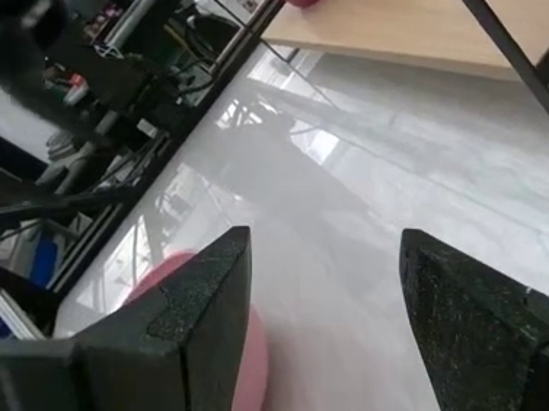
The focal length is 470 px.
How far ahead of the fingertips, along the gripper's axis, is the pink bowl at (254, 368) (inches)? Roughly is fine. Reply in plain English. Counting only the direction the gripper points, the pink bowl at (254, 368) is ahead of the jaw tips by 5 inches.
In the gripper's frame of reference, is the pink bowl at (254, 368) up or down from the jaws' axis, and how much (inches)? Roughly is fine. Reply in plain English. In the tool frame, the vertical correction needed to align with the pink bowl at (254, 368) is 6 inches down.
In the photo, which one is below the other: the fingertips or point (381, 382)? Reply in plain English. In the photo, point (381, 382) is below the fingertips.
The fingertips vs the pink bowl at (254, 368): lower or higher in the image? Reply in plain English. The fingertips are higher in the image.
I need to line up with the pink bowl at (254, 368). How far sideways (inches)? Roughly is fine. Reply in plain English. Centering the tool tip on the pink bowl at (254, 368) calls for a sideways translation of 1 inch left.
